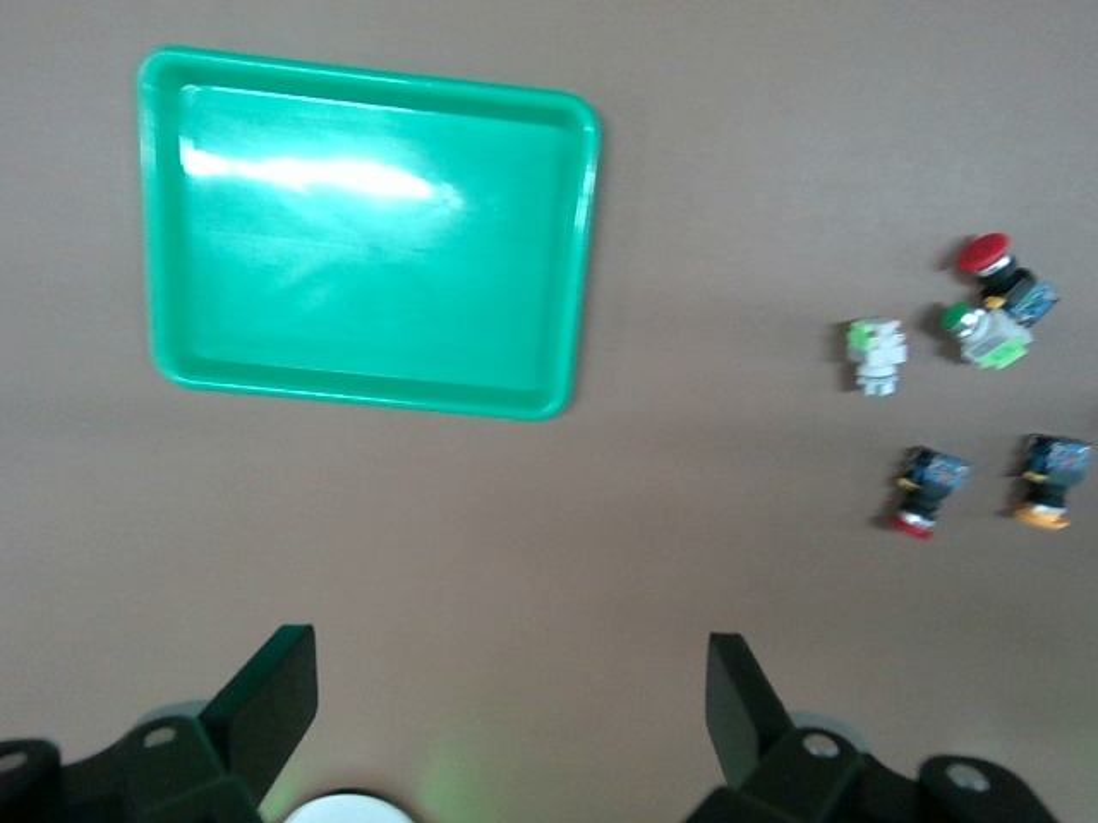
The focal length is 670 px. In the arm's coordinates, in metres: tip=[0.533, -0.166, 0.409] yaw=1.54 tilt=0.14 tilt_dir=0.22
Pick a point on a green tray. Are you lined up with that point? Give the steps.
Green tray: at (368, 235)
Spot straight below the gripper: (524, 384)
Offset right in the picture ~ -0.122 m
Offset up in the picture ~ 0.125 m
Picture right, in the arm's axes = (cos(yaw), sin(yaw)) = (cos(1.54), sin(1.54)) = (0.031, 1.000)
Picture up, in the arm's axes = (-sin(yaw), cos(yaw)) = (-1.000, 0.031)
Move = offset right * picture right + offset up * picture up = -0.122 * (0.031, 1.000) + 0.125 * (-1.000, 0.031) = (-0.129, -0.118) m
New position = tip + move = (0.533, -0.166) + (-0.129, -0.118) = (0.404, -0.284) m
Distance to move = sqrt((-0.129)**2 + (-0.118)**2) = 0.175 m
Lined up (within 0.02 m)? 0.175 >= 0.02, so no
